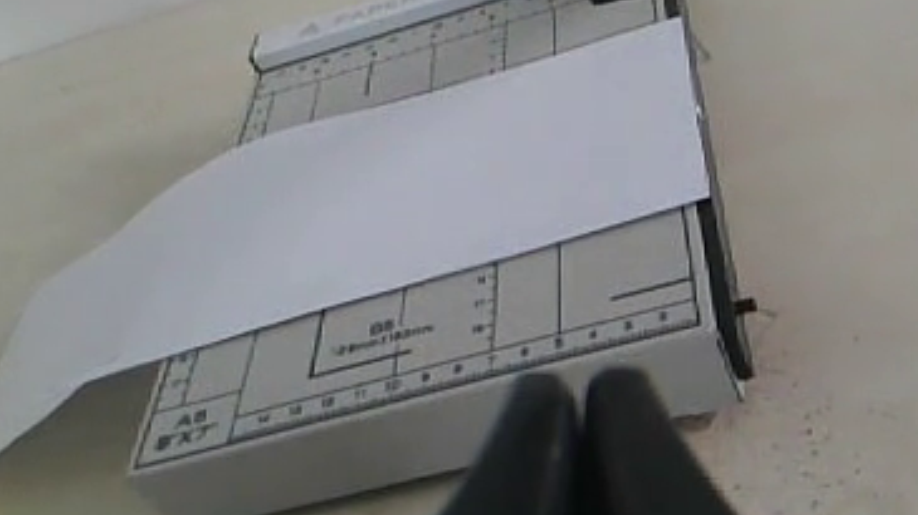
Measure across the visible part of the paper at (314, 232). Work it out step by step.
True span ≈ 25.3 cm
Opposite edges: (5, 352), (690, 87)
Apparent span = √((690 - 5)² + (352 - 87)²) = 734 px
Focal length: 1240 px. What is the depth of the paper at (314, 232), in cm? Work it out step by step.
Depth = focal length · true span / apparent span = 1240 · 25.3 / 734 = 42.7 cm
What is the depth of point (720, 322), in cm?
33.4
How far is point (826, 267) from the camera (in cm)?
38.2
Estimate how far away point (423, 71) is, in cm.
47.7
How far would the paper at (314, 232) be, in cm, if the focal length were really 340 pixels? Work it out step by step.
Depth = focal length · true span / apparent span = 340 · 25.3 / 734 = 11.7 cm
